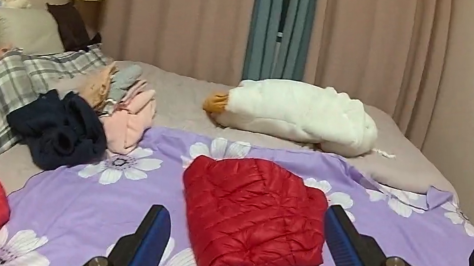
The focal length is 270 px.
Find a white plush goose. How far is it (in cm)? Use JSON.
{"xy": [300, 117], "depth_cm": 84.1}
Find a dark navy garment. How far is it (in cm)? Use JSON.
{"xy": [59, 128], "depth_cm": 61.9}
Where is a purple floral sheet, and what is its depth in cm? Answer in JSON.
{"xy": [142, 186], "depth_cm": 63.9}
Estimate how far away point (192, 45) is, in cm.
145.8
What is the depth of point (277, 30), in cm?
138.7
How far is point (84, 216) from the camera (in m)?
0.485
